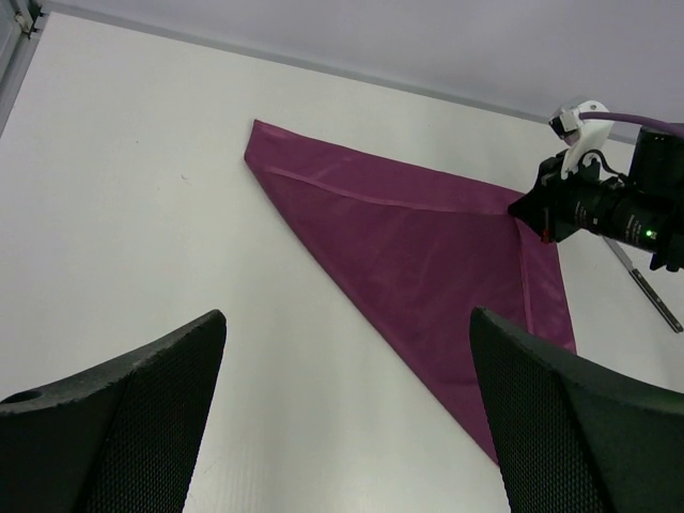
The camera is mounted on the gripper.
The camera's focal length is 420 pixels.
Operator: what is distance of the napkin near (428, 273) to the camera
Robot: 55.9 centimetres
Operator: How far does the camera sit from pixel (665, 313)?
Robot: 65.7 centimetres
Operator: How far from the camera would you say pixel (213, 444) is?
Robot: 40.8 centimetres
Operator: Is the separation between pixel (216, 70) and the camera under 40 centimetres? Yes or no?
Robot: no
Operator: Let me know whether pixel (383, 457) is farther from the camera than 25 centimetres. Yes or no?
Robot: yes
